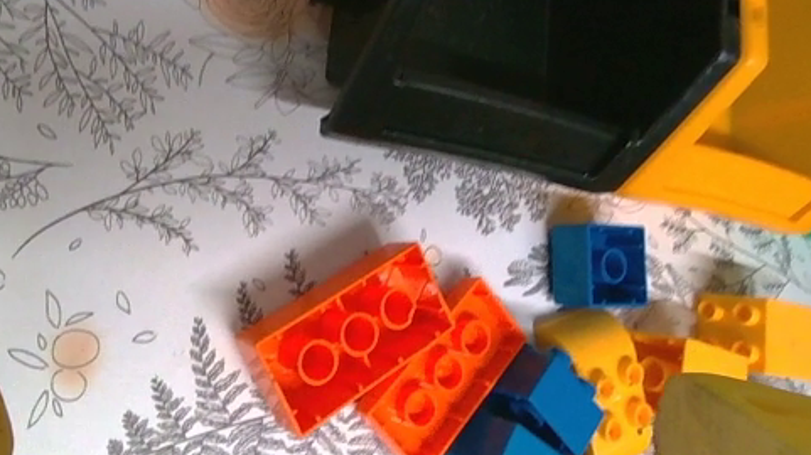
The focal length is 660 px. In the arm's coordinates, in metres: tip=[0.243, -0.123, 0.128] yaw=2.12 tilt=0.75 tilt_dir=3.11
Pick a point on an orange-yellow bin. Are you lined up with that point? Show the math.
Orange-yellow bin: pixel (786, 100)
Going straight down, the gripper lands at: (154, 337)
Gap right in the image ≈ 0.280 m
Gap up in the image ≈ 0.094 m
Image right, in the arm's axes = (cos(yaw), sin(yaw)) = (cos(2.12), sin(2.12)) = (-0.522, 0.853)
Image up, in the arm's axes = (-sin(yaw), cos(yaw)) = (-0.853, -0.522)
Move = gap right * image right + gap up * image up = 0.280 * (-0.522, 0.853) + 0.094 * (-0.853, -0.522) = (-0.226, 0.190) m
New position = tip + move = (0.243, -0.123) + (-0.226, 0.190) = (0.017, 0.067) m
Length of the move = sqrt((-0.226)^2 + 0.190^2) = 0.295 m
Lined up (within 0.02 m)? 0.295 >= 0.02, so no
